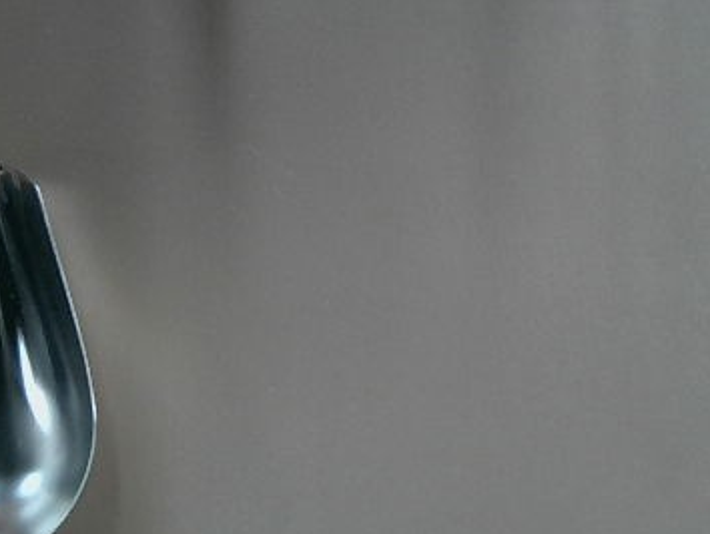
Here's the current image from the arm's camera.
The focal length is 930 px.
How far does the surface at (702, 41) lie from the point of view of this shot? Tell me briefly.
The camera is 371 mm from the surface at (702, 41).
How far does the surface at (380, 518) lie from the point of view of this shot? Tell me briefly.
The camera is 365 mm from the surface at (380, 518).
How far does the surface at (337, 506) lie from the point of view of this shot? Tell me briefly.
The camera is 364 mm from the surface at (337, 506).
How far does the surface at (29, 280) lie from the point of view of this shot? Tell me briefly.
The camera is 334 mm from the surface at (29, 280).
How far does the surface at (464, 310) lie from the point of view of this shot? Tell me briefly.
The camera is 366 mm from the surface at (464, 310).
